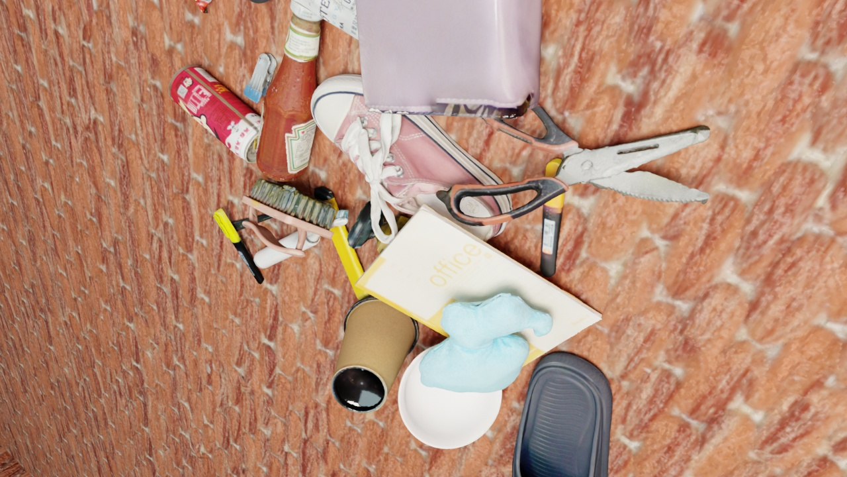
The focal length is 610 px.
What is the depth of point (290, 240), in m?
0.742
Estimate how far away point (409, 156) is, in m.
0.545
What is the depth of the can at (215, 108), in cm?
72.8
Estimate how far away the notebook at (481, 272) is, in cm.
60.8
